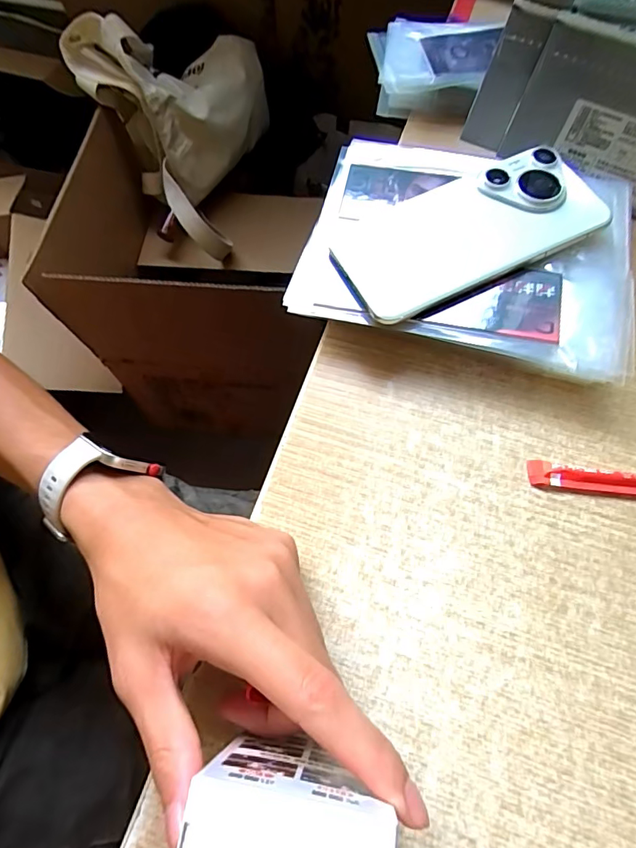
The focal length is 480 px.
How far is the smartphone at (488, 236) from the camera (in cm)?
28.4
